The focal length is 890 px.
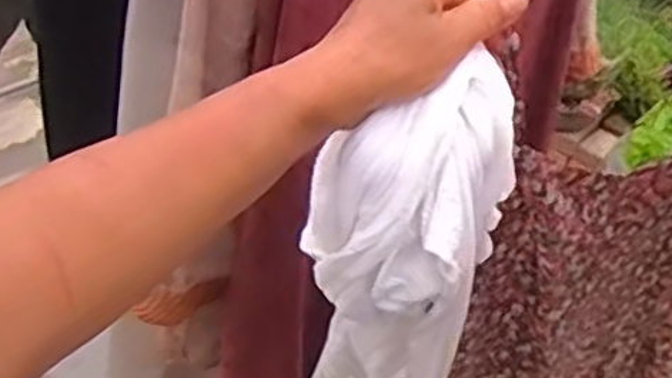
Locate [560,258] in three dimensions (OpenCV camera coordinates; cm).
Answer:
(15.6, 4.9, 62.8)

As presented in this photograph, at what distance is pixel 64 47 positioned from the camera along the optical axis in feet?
4.600

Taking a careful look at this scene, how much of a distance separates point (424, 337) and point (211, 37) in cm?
25.4

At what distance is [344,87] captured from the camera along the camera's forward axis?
418 millimetres

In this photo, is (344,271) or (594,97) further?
(594,97)

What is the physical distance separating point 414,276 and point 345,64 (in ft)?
0.414

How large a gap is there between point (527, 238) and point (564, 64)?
0.324 meters

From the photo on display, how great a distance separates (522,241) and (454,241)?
20.2 cm

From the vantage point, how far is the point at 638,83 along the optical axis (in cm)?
228.7

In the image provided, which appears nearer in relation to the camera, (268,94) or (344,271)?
(268,94)

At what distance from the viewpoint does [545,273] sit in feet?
2.095

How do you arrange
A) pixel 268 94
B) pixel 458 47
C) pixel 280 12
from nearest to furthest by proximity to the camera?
pixel 268 94 → pixel 458 47 → pixel 280 12

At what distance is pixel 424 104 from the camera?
1.463 ft

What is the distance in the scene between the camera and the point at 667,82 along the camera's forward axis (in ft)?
7.578

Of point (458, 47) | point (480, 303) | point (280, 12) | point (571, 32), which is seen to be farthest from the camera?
point (571, 32)

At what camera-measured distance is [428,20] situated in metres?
0.435

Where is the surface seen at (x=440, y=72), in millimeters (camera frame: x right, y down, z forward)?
(51, -58, 443)

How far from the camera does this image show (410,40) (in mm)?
429

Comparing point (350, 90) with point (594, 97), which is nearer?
point (350, 90)

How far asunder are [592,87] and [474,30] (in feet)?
5.914

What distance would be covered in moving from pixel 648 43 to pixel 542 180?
6.346 ft

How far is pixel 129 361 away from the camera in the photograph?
2.819 feet

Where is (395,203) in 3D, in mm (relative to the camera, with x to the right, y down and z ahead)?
(30, 7, 457)
